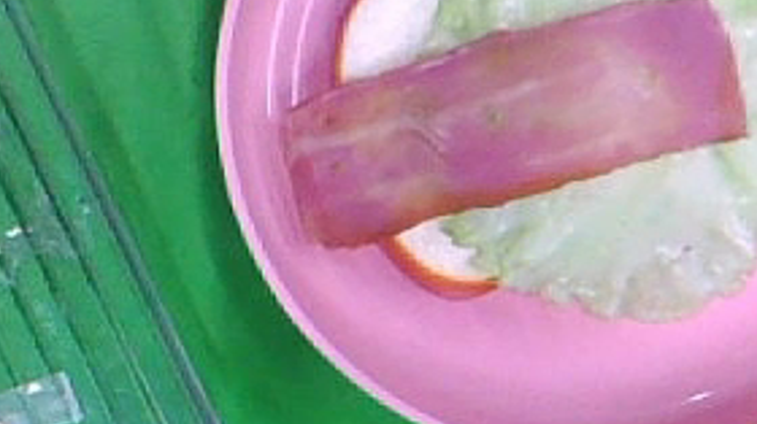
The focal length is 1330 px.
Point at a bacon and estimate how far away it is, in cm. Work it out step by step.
Location: (525, 112)
Edge pixels: (294, 177), (731, 53)
Apparent span = sqrt((731 - 294)**2 + (177 - 53)**2) = 454 px
Actual span ~ 12.2 cm
Depth = focal length * actual span / apparent span = 1330 * 12.2 / 454 = 35.7 cm
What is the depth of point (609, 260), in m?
0.370
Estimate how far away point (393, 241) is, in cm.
37.9
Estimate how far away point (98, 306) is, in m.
0.395
